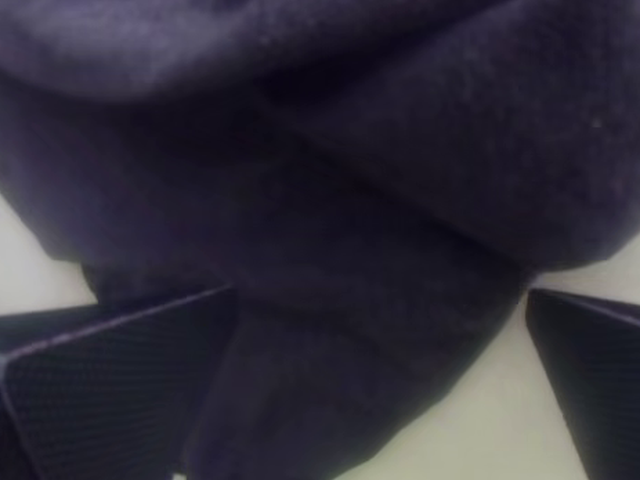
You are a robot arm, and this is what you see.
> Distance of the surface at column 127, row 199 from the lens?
About 16.6 cm from the camera.
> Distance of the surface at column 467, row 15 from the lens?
About 8.8 cm from the camera.
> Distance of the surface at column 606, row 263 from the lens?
About 10.9 cm from the camera.
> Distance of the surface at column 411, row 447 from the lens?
About 15.5 cm from the camera.
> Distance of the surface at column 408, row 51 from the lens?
About 9.6 cm from the camera.
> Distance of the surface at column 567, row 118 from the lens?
About 8.2 cm from the camera.
